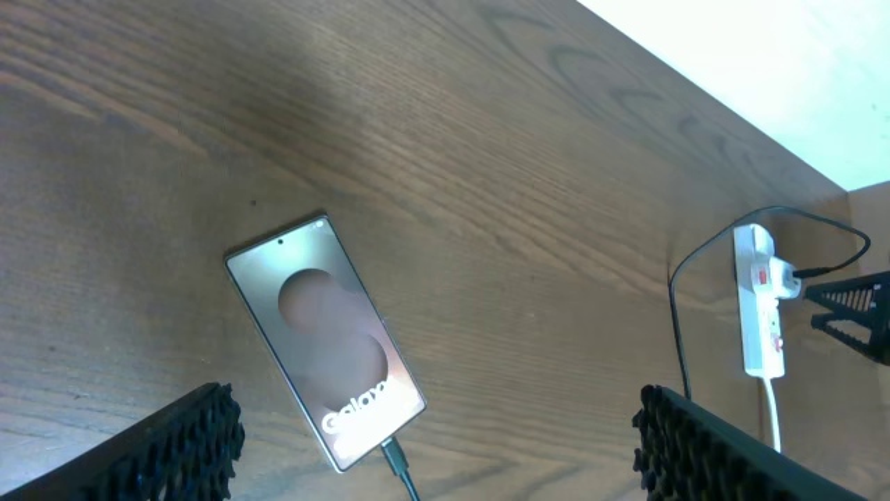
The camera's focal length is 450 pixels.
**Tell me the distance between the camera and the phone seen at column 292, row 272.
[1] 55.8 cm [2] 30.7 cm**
2

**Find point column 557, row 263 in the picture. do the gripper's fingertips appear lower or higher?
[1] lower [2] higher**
1

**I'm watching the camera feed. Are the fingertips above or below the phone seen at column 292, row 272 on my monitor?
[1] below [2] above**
1

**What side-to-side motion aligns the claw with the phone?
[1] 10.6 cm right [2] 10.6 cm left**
2

